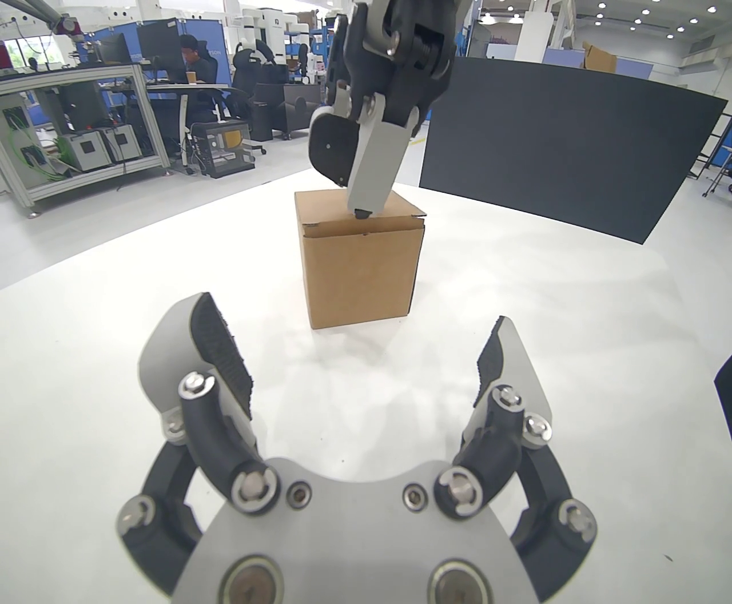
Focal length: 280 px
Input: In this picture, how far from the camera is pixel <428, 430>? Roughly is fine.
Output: I'd estimate 16 cm.
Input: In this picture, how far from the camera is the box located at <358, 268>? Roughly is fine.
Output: I'd estimate 19 cm.
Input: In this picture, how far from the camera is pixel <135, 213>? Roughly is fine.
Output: I'd estimate 198 cm.
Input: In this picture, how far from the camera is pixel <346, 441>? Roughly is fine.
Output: I'd estimate 15 cm.
